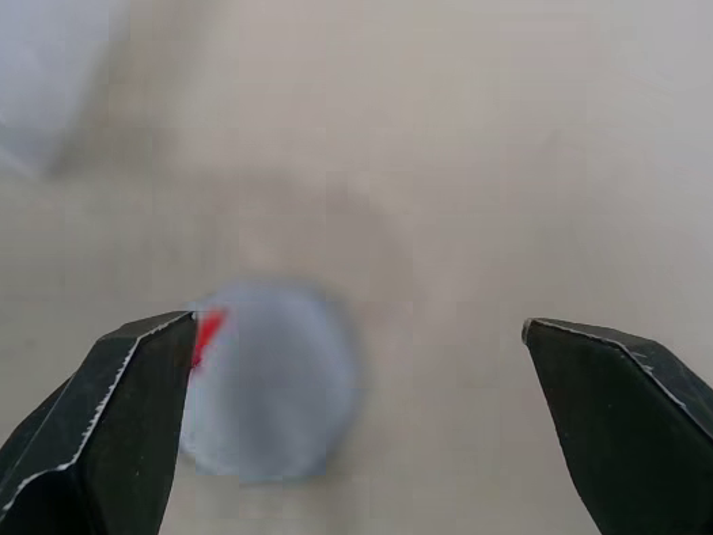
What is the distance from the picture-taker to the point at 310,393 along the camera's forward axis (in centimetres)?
12.8

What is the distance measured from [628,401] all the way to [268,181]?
0.103 metres

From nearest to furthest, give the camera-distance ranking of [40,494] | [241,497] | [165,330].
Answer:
[40,494] < [165,330] < [241,497]

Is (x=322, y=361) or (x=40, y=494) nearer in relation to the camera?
(x=40, y=494)

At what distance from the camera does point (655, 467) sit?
0.230 ft

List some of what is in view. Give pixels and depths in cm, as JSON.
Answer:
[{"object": "lid", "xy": [273, 379], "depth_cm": 12.8}]

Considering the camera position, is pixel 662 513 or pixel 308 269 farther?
pixel 308 269

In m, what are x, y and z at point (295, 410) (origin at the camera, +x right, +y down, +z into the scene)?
(-0.015, 0.034, 0.126)

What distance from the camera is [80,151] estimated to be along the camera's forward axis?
138 millimetres

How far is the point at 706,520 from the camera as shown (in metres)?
0.063

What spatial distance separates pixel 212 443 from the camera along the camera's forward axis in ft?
0.397

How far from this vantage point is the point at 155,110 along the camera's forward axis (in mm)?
144

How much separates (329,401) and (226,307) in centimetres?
3.5

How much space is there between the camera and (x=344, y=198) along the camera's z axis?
0.484ft

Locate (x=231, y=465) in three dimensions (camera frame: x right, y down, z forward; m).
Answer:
(-0.029, 0.046, 0.121)

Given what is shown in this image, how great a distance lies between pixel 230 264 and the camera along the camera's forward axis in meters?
0.137

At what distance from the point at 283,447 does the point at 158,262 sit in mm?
56

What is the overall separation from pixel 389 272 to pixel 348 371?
2.9 centimetres
